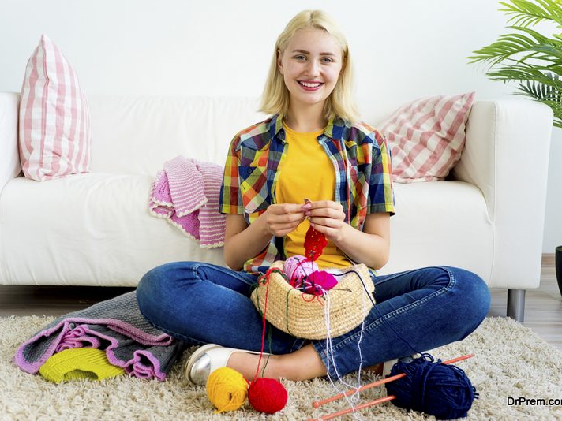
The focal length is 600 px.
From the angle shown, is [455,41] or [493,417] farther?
[455,41]

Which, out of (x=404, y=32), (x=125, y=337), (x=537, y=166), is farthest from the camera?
(x=404, y=32)

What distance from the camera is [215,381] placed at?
1.15 metres

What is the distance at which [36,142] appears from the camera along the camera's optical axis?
76.1 inches

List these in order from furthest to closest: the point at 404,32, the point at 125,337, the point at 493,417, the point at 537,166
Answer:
the point at 404,32, the point at 537,166, the point at 125,337, the point at 493,417

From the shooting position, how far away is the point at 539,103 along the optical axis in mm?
1895

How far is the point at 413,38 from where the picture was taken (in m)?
2.70

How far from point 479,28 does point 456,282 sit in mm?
1775

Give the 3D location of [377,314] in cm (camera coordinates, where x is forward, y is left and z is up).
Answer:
(129, -21, -22)

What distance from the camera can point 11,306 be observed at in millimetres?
1989

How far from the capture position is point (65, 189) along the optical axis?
72.6 inches

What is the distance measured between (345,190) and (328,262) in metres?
0.18

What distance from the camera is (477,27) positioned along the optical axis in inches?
106

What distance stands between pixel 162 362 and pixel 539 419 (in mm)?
797

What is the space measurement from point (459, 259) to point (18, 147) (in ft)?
4.85

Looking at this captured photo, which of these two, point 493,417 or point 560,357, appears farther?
point 560,357

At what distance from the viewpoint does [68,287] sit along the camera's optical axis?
7.51 ft

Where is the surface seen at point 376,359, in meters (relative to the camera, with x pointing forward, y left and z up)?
(1.30, -0.21, -0.32)

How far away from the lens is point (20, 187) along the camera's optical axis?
185 cm

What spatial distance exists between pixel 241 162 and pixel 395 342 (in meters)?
0.58

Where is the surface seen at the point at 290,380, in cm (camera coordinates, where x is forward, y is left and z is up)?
(129, -2, -37)

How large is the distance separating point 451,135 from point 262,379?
48.2 inches

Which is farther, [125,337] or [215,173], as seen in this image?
[215,173]
